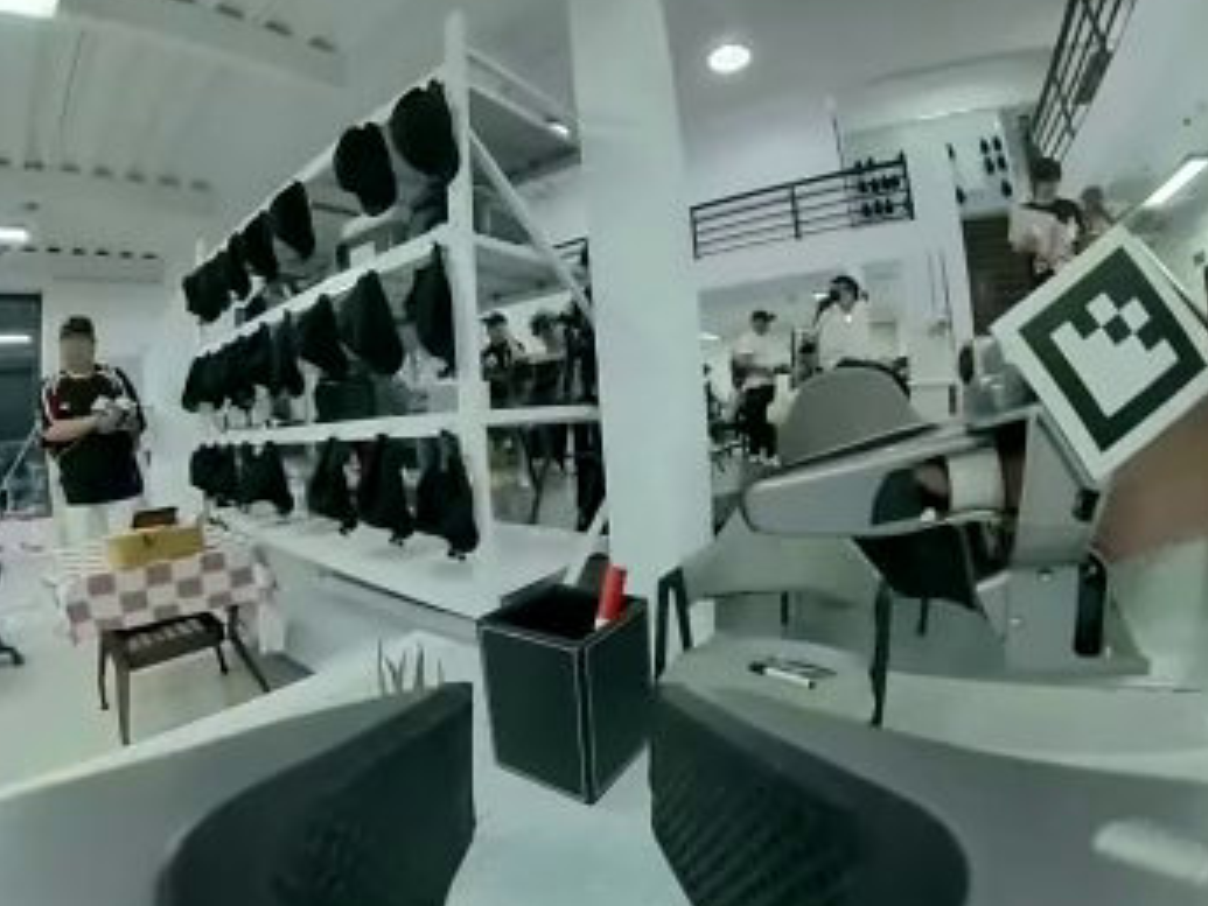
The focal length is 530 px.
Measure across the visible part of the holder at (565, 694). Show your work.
Actual size ≈ 15.2 cm
Opposite edges: (562, 580), (573, 797)
Size in pixels = √((573 − 562)² + (797 − 580)²) = 217 px
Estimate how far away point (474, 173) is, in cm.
121.5
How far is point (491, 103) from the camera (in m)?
1.232
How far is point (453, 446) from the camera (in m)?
1.132
